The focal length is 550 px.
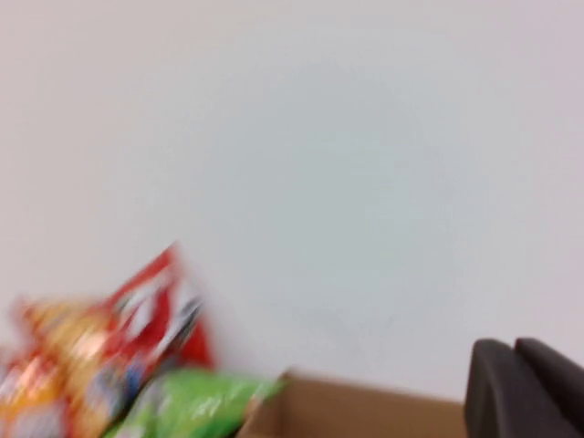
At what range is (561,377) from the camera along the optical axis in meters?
0.097

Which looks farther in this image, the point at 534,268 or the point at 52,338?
the point at 534,268

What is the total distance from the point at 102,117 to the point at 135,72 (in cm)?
7.2

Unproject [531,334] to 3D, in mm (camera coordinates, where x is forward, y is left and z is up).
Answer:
(635, -274, -117)

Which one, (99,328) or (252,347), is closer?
(99,328)

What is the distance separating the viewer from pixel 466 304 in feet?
2.124

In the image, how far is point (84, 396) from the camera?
1.771 feet

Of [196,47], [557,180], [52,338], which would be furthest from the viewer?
[196,47]

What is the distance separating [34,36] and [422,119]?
1.638ft

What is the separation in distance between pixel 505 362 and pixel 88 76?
27.82 inches

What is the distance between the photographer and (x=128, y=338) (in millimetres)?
569

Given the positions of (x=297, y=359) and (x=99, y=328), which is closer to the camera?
(x=99, y=328)

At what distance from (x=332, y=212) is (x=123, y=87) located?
0.306 metres

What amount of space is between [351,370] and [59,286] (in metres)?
0.407

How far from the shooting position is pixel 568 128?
598 millimetres

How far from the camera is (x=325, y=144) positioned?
65.4 cm

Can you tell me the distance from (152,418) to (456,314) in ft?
1.172

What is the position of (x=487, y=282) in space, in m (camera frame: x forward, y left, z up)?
(0.638, -0.227, -0.058)

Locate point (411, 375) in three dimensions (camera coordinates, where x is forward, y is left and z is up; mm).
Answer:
(679, -148, -176)

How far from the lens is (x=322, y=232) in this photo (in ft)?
2.205

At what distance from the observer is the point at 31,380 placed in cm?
60.1

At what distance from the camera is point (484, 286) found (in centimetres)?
64.0

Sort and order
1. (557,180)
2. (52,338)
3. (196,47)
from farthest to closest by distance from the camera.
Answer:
(196,47), (557,180), (52,338)
